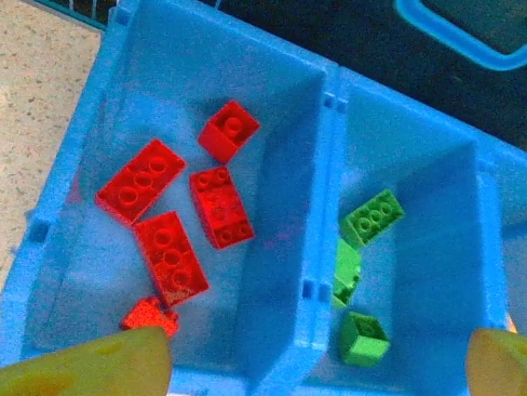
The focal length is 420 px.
### Report the longest visible dimension of the red lego @ (142, 181). Answer in cm.
Maybe 6.5 cm.

### what depth is the red lego @ (142, 181) at
Answer in cm.
It's about 31.2 cm away.

### the red lego @ (142, 181) how wide
Answer in cm.
Maybe 3.3 cm.

### How far is the blue bin @ (495, 239) from where the picture was taken? Answer in cm.
It's about 33.7 cm away.

### Tell me the distance from the viewpoint to the dark green lego @ (348, 262). Answer in cm.
About 33.1 cm from the camera.

